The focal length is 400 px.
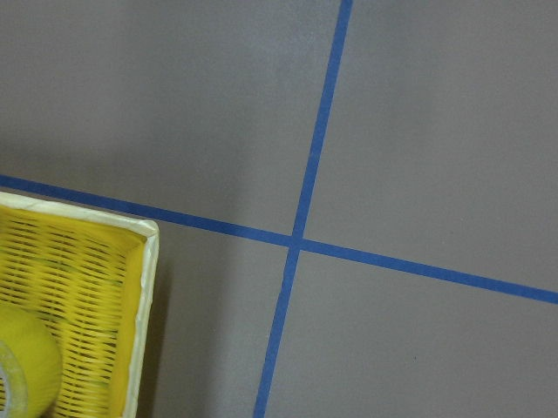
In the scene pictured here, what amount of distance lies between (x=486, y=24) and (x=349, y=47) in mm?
124

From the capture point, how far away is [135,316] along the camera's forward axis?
29.0 cm

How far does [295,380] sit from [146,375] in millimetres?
133

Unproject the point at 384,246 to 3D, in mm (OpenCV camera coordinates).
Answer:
(95, 35, 361)

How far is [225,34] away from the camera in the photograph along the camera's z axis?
35.6cm

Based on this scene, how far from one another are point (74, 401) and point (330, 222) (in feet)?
0.896

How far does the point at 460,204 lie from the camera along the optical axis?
361mm

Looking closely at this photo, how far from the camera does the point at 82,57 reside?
356 mm

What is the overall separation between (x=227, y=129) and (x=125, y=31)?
0.409ft

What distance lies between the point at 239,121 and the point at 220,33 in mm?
80

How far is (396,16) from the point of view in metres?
0.357

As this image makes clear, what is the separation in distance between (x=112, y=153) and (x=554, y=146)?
396 mm

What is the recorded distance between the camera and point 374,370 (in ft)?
1.186

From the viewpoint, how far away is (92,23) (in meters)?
0.355

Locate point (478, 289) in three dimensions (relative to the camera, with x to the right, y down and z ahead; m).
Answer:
(0.179, 0.074, 0.362)

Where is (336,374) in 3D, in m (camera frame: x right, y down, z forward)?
(0.051, 0.151, 0.361)

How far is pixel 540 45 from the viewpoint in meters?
0.358

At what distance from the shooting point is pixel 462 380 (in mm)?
363
